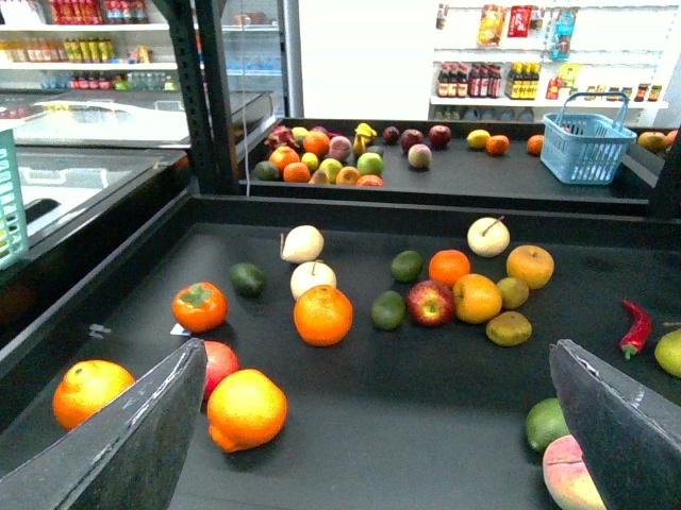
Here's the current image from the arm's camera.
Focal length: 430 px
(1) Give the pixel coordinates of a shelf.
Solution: (426, 426)
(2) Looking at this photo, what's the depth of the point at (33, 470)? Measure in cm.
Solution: 6.2 cm
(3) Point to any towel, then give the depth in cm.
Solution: towel not found
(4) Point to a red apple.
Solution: (431, 303)
